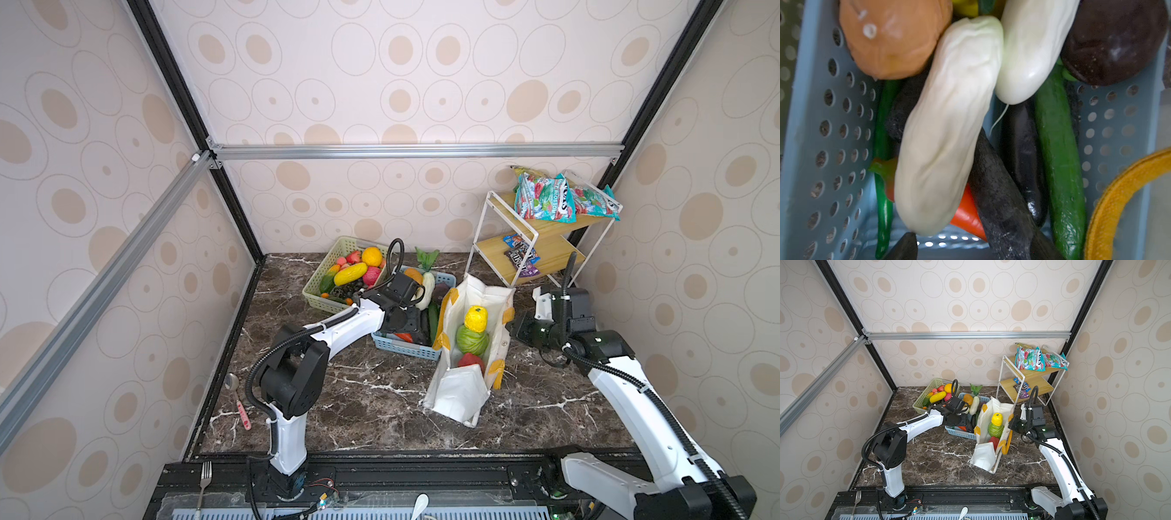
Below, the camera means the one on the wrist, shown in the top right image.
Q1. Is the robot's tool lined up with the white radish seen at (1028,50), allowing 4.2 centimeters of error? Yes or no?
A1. no

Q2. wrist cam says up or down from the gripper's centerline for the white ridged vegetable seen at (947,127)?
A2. up

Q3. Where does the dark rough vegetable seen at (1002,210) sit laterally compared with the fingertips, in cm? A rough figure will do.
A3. right by 2 centimeters

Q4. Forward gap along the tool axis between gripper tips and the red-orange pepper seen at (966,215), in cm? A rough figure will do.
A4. 3 centimeters

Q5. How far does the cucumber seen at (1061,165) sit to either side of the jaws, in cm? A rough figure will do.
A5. right by 7 centimeters

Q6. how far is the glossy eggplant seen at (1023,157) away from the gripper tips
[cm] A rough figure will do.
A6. 8 centimeters

